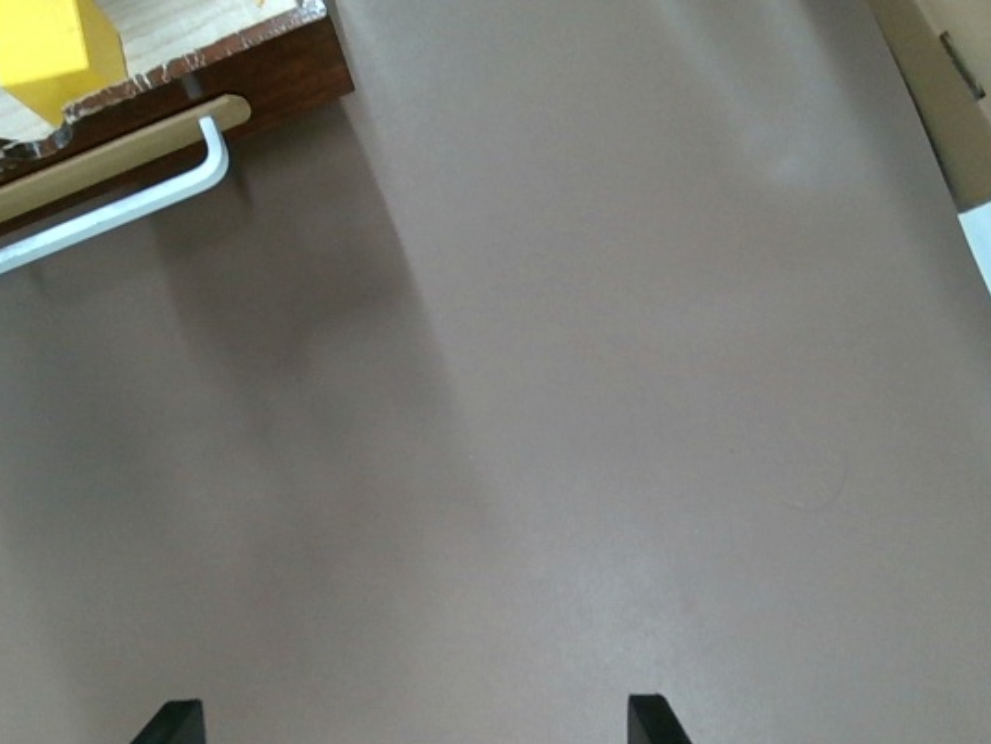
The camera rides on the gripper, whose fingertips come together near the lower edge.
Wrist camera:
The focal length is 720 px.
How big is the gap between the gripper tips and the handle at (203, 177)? approx. 32.8 centimetres
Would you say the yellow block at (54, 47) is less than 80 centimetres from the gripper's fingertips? yes
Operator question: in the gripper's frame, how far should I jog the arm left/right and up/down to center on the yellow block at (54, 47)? left by 19.8 centimetres; up by 24.1 centimetres
